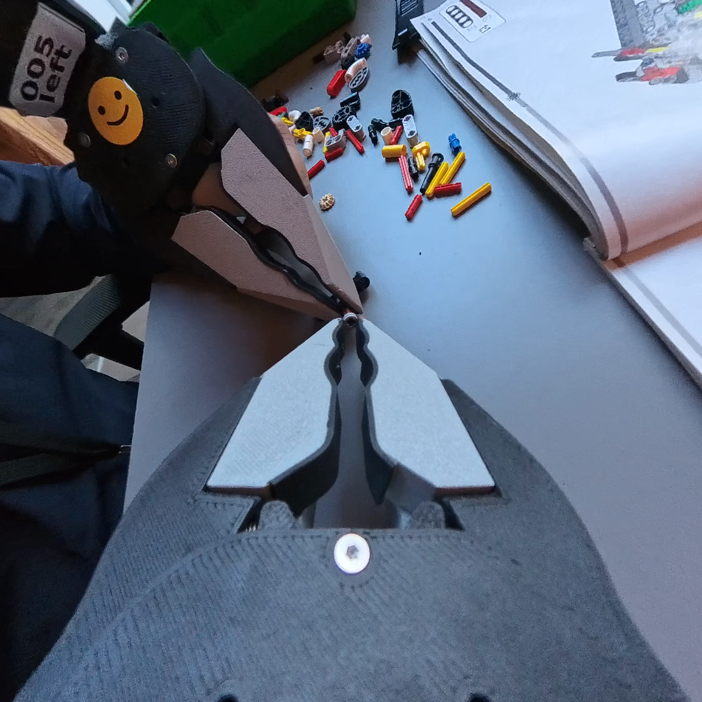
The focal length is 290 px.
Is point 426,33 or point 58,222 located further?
point 58,222

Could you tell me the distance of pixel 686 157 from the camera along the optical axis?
10.5 cm

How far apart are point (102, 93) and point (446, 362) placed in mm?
198

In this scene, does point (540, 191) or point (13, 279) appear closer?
point (540, 191)

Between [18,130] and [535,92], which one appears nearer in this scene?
[535,92]

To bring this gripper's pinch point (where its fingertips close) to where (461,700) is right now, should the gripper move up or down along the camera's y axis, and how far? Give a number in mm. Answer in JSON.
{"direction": "down", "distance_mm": 57}

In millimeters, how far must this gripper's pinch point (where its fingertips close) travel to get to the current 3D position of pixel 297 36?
361

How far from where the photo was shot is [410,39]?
0.225 meters

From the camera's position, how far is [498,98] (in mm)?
154

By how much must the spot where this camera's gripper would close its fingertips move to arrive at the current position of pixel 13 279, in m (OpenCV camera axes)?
(-0.335, -0.057, 0.140)

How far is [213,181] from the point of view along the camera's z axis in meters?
0.158

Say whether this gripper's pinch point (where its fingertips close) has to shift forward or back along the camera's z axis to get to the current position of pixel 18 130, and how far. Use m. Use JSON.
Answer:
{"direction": "forward", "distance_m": 0.446}

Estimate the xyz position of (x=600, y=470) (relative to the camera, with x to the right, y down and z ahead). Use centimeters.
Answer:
(8.9, 4.3, 10.5)

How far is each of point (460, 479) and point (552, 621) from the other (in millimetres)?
26

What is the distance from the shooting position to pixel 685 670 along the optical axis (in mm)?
83

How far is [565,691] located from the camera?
0.037 m

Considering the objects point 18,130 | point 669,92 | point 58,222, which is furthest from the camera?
point 18,130

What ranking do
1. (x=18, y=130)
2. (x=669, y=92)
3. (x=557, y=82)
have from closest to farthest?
1. (x=669, y=92)
2. (x=557, y=82)
3. (x=18, y=130)

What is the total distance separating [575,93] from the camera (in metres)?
0.135

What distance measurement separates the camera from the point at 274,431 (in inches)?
3.03

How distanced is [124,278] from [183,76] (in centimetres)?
34.1

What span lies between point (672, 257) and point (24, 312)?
141.49 inches

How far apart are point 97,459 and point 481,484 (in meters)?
0.311

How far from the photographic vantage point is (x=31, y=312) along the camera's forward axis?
2313 mm

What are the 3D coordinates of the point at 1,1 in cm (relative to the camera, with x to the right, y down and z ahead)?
(-10.4, -10.4, 8.8)

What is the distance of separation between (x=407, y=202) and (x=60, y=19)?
0.544 ft

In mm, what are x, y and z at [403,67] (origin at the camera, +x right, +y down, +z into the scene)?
(42, -226, 235)
